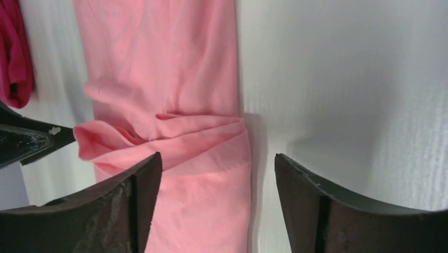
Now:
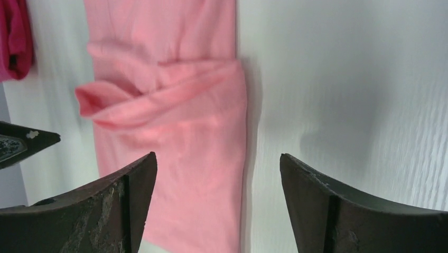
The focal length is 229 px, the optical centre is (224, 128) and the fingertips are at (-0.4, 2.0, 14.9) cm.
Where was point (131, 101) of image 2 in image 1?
[131, 148]
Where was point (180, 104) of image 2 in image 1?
[181, 156]
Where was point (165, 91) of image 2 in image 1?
[165, 142]
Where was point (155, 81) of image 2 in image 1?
[154, 130]
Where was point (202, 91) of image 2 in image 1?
[205, 147]
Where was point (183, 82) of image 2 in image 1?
[184, 135]
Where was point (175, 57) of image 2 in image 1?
[175, 108]
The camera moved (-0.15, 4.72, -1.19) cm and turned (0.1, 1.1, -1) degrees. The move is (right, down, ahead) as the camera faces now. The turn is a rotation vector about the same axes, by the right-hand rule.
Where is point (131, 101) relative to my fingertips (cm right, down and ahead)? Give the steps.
Match in image 1: (131, 148)
Lens distortion: small
With the camera's turn undone = (131, 148) rotated by (-0.1, -1.1, 1) degrees = (125, 147)
Shift in y = 147 - 101 = 46 px
Pixels from centre = 147 - 128 = 19 px
Depth = (focal length × move down - pixels from centre × move ahead) / shift = (229 × 4.72 - 19 × (-1.19)) / 46 = (1080.88 - (-22.61)) / 46 = 1103.49 / 46 = 24.0 cm
Right of the camera ≈ -9.8 cm
Down from the camera ≈ -2.7 cm
Offset = (right, down, depth) - fingertips = (-9.8, -2.7, 24.0) - (-0.4, 2.0, 14.9) = (-9.4, -4.7, 9.1) cm
Would the fingertips close on that exact spot? no
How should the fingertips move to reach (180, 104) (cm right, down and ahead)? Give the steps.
Match in image 1: (181, 156)
Lens distortion: small
With the camera's turn undone = (181, 156) rotated by (-0.1, -1.1, 1) degrees = (176, 156)
Shift in y = 156 - 104 = 52 px
Pixels from centre = 156 - 128 = 28 px
Depth = (focal length × move down - pixels from centre × move ahead) / shift = (229 × 4.72 - 28 × (-1.19)) / 52 = (1080.88 - (-33.32)) / 52 = 1114.2 / 52 = 21.4 cm
Right of the camera = (x - centre x) × depth / focal length = (180 - 224) × 21.4 / 229 = -4.1 cm
Down from the camera = (y - centre y) × depth / focal length = (104 - 128) × 21.4 / 229 = -2.2 cm
Offset = (right, down, depth) - fingertips = (-4.1, -2.2, 21.4) - (-0.4, 2.0, 14.9) = (-3.7, -4.2, 6.5) cm
Would the fingertips close on that exact spot? no
